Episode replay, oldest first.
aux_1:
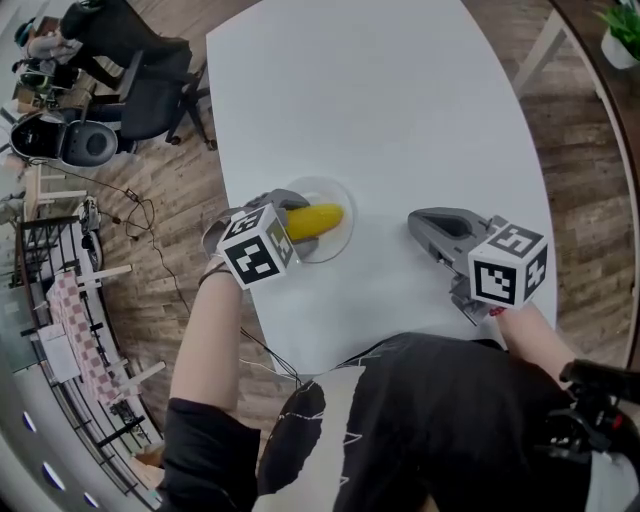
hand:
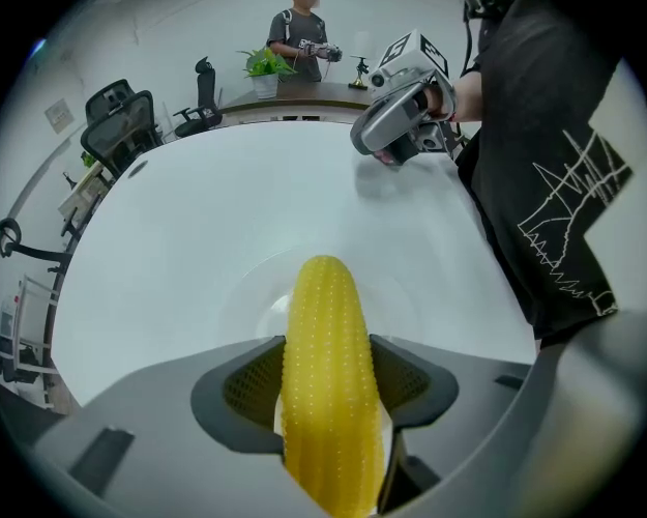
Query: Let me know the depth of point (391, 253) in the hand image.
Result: 15.2 centimeters.
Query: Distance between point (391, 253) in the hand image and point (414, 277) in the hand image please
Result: 3.3 centimeters.
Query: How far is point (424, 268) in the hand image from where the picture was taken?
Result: 14.7 centimeters.
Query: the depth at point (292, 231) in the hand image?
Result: 15.5 centimeters.
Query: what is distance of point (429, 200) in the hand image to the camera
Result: 20.1 centimeters.
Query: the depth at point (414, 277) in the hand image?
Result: 14.2 centimeters.
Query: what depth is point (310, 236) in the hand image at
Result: 15.3 centimeters.
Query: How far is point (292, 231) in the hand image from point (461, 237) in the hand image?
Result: 22.4 centimeters.
